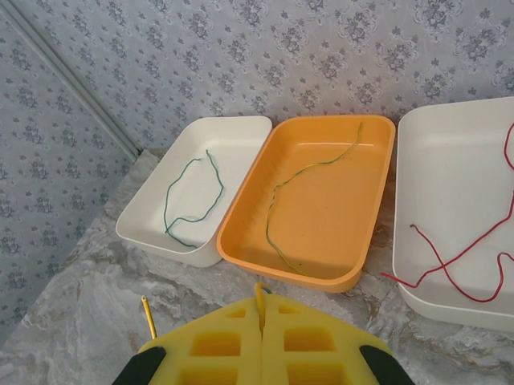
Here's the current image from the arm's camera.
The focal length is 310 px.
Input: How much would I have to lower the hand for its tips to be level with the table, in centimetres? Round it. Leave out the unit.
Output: 38
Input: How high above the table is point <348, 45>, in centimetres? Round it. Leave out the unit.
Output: 20
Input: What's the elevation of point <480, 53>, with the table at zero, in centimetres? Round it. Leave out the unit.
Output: 15
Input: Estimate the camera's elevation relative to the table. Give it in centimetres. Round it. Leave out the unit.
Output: 47
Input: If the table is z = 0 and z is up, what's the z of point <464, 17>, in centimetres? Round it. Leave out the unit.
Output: 21
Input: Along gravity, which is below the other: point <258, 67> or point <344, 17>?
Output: point <258, 67>
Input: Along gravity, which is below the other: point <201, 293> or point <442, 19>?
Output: point <201, 293>
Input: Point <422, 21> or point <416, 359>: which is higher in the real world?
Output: point <422, 21>
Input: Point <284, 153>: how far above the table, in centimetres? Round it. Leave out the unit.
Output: 2
